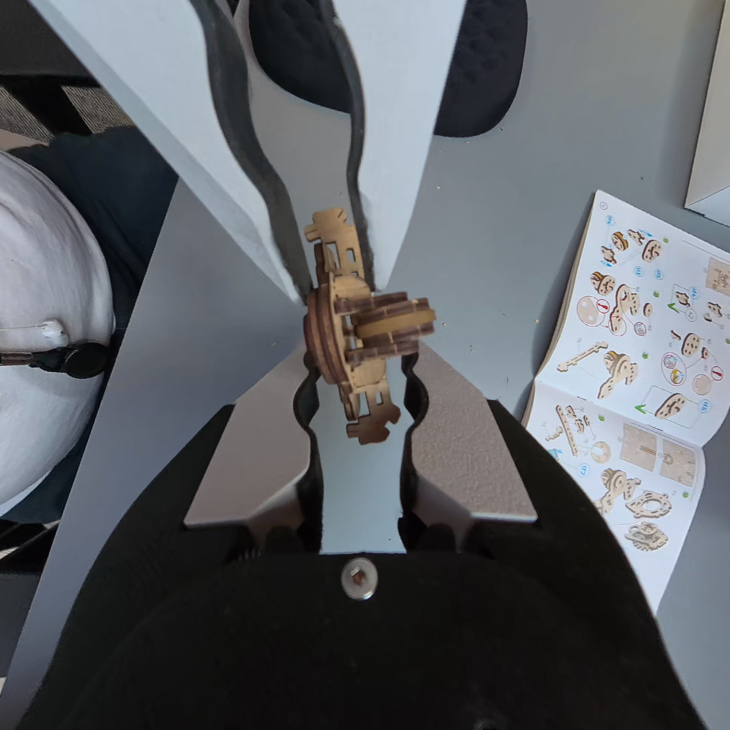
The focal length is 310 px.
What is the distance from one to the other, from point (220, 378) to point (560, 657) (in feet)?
0.640

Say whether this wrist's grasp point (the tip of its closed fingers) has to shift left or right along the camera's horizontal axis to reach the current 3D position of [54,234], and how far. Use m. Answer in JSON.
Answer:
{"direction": "left", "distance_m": 0.241}

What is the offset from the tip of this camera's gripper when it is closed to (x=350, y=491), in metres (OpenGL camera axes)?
(-0.008, -0.096, -0.047)

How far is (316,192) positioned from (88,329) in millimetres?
224

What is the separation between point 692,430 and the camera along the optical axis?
22.4 centimetres

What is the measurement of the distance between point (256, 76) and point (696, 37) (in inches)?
13.71

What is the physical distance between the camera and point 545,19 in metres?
0.230

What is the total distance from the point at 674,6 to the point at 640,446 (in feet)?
1.144

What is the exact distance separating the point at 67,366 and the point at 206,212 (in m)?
0.161

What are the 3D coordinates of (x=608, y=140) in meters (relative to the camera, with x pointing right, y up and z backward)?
(0.185, 0.171, -0.233)

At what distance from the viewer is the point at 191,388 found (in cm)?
19.2

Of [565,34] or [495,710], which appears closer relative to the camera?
[495,710]

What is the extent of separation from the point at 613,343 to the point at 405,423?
0.156 meters

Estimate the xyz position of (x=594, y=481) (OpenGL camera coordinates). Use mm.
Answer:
(159, -81, -212)

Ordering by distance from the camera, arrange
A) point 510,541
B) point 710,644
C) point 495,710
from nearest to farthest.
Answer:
point 495,710, point 510,541, point 710,644

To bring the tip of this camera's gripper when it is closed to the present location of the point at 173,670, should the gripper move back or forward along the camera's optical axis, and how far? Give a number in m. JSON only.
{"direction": "back", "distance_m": 0.112}

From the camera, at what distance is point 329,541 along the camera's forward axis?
0.197 meters

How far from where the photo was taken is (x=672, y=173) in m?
0.238

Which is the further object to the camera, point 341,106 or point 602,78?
point 602,78

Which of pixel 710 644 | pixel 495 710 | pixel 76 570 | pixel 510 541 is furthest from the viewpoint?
pixel 710 644

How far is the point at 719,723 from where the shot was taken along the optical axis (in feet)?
0.718

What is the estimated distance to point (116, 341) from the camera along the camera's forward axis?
28.5cm

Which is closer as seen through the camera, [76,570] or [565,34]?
[76,570]

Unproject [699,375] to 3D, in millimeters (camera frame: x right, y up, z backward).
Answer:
(241, -7, -221)

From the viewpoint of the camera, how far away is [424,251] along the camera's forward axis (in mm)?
213

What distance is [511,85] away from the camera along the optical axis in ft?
0.684

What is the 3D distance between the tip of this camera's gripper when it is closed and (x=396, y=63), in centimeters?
11.1
